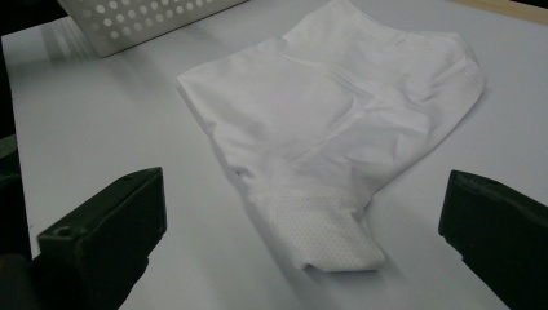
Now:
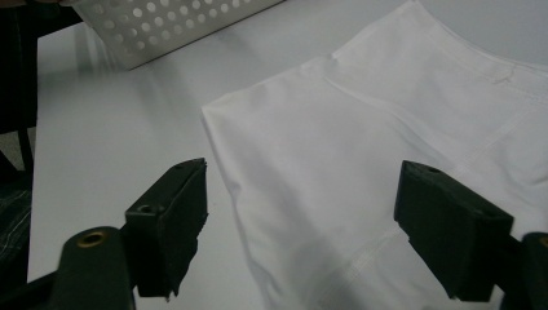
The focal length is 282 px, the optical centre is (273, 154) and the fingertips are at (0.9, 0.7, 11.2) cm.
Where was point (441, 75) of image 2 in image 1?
[362, 43]
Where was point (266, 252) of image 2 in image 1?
[240, 157]
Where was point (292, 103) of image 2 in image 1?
[253, 69]
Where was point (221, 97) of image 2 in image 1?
[193, 68]
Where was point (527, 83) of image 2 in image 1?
[416, 41]
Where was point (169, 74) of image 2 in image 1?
[142, 59]
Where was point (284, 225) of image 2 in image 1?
[253, 142]
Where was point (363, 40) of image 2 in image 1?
[305, 26]
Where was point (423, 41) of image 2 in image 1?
[349, 23]
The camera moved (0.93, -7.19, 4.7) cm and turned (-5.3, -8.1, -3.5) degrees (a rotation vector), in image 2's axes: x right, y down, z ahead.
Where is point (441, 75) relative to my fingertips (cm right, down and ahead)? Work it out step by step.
Same point in image 1: (362, 43)
Lens distortion: small
Without the rotation = (362, 43) rotated by (5.3, 8.1, 3.5) degrees = (422, 11)
Parallax in y = 11 - 75 = -64 px
Pixels from centre = 11 - 154 = -143 px
Depth = (focal length * move down - pixels from centre * move ahead) / parallax = (282 * (-7.19) - (-143) * 4.7) / (-64) = (-2027.58 - (-672.1)) / (-64) = -1355.48 / (-64) = 21.2 cm
Right of the camera = (x - centre x) * depth / focal length = (441 - 273) * 21.2 / 282 = 12.6 cm
Down from the camera = (y - centre y) * depth / focal length = (75 - 154) * 21.2 / 282 = -5.9 cm
From the fingertips = (right, down, depth) - fingertips = (12.6, -5.9, 21.2) - (0.9, 0.7, 11.2) = (11.7, -6.6, 10.0) cm
Between the fingers? no
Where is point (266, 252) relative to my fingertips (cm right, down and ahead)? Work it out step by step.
Same point in image 1: (240, 157)
Lens distortion: small
Without the rotation = (240, 157) rotated by (5.3, 8.1, 3.5) degrees = (281, 130)
Parallax in y = 130 - 252 = -122 px
Pixels from centre = 130 - 154 = -24 px
Depth = (focal length * move down - pixels from centre * move ahead) / parallax = (282 * (-7.19) - (-24) * 4.7) / (-122) = (-2027.58 - (-112.8)) / (-122) = -1914.78 / (-122) = 15.7 cm
Right of the camera = (x - centre x) * depth / focal length = (266 - 273) * 15.7 / 282 = -0.4 cm
Down from the camera = (y - centre y) * depth / focal length = (252 - 154) * 15.7 / 282 = 5.5 cm
From the fingertips = (right, down, depth) - fingertips = (-0.4, 5.5, 15.7) - (0.9, 0.7, 11.2) = (-1.3, 4.8, 4.5) cm
Between the fingers? no
